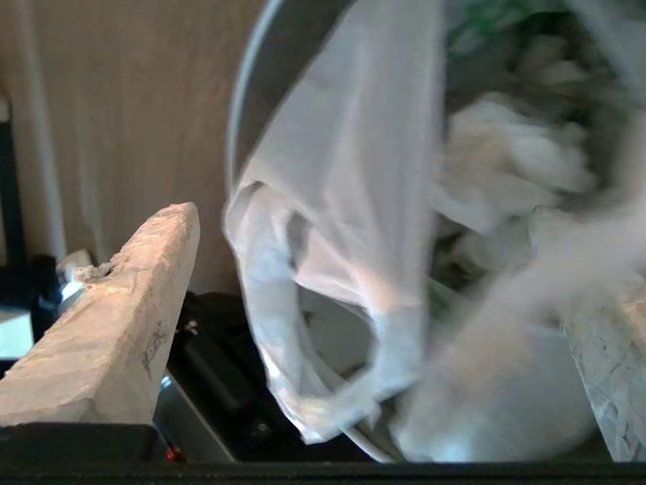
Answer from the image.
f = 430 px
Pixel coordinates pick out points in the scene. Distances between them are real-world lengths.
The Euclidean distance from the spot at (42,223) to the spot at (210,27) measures 134.5 cm.
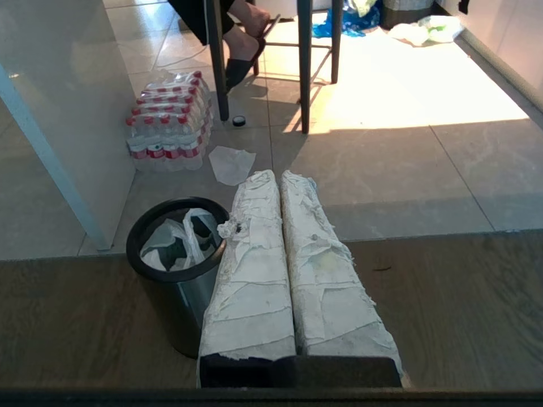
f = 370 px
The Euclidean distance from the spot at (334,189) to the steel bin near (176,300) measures 73.1 cm.
